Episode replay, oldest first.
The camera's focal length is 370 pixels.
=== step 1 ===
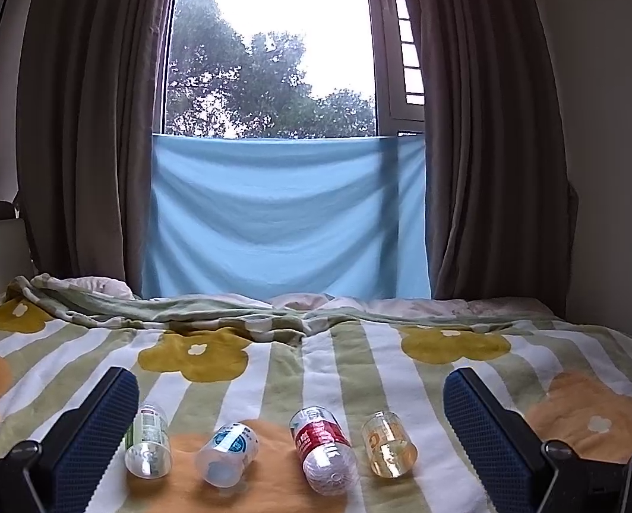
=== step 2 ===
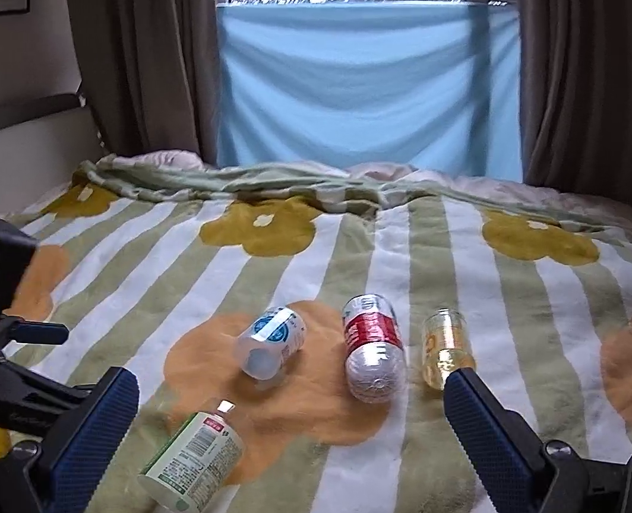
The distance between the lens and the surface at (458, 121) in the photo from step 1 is 1.12 metres.
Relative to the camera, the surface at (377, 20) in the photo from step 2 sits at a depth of 1.01 metres.
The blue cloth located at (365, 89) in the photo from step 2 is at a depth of 1.12 metres.
